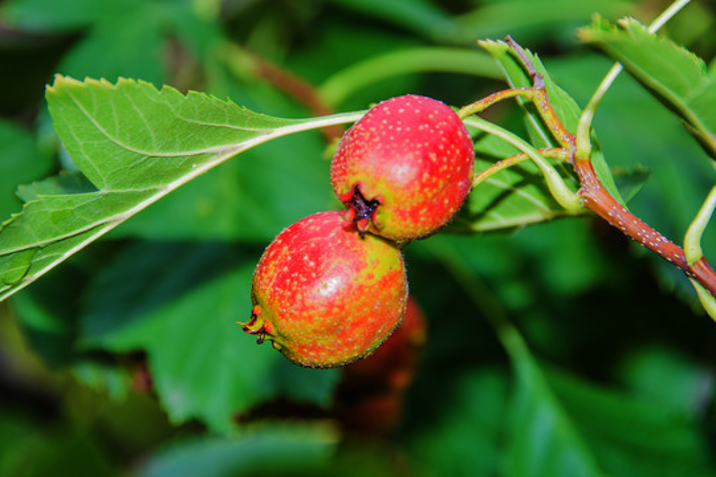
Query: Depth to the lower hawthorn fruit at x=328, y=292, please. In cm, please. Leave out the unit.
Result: 12.1
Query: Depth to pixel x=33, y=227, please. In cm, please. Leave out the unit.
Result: 12.3
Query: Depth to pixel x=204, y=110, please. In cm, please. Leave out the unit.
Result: 12.5
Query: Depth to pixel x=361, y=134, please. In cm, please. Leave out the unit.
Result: 11.9
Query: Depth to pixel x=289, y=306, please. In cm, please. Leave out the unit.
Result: 12.1
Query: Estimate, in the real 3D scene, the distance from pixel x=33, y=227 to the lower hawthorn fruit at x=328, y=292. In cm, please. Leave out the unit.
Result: 3.4
